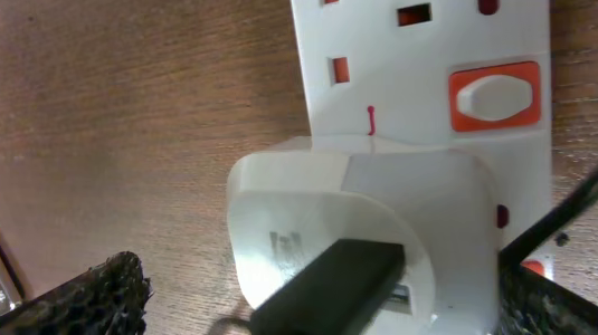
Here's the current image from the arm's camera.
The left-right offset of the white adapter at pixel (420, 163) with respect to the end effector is 2 cm right.
